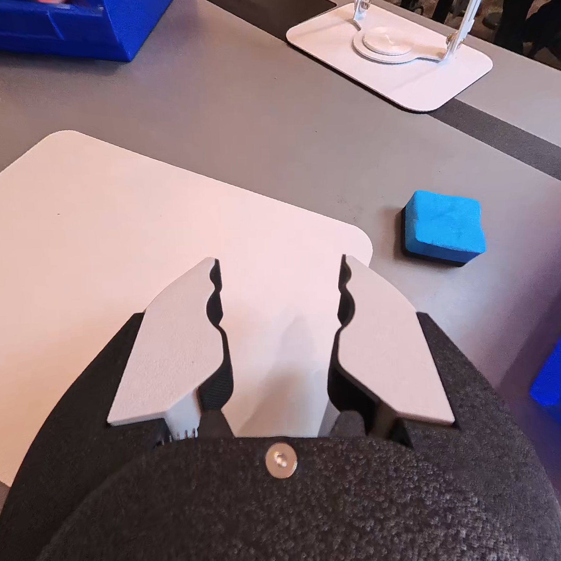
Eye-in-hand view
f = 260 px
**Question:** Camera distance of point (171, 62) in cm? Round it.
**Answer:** 31cm

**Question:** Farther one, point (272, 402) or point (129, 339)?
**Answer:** point (272, 402)

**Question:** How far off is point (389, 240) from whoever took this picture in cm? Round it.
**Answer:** 21cm

